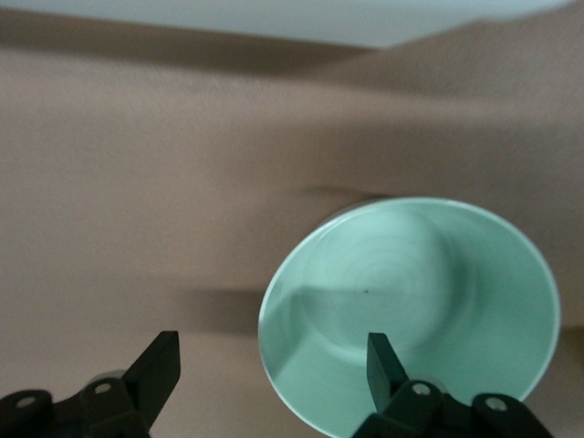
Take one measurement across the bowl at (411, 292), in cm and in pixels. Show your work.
Real size ≈ 11.8 cm
Edge pixels: (259, 341), (553, 278)
Size in the image = √((553 - 259)² + (341 - 278)²) = 301 px
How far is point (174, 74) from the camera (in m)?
0.155
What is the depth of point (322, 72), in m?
0.154
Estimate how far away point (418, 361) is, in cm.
18.7
